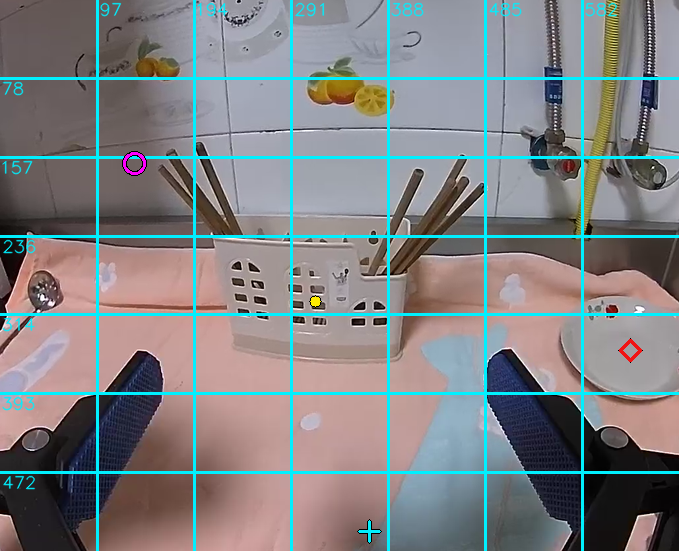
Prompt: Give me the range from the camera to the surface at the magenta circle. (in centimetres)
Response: approximately 48.9 cm

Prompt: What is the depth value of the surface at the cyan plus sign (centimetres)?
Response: approximately 26.0 cm

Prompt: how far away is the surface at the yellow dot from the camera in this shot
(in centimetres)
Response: approximately 40.0 cm

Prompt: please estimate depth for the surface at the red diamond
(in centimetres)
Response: approximately 38.9 cm

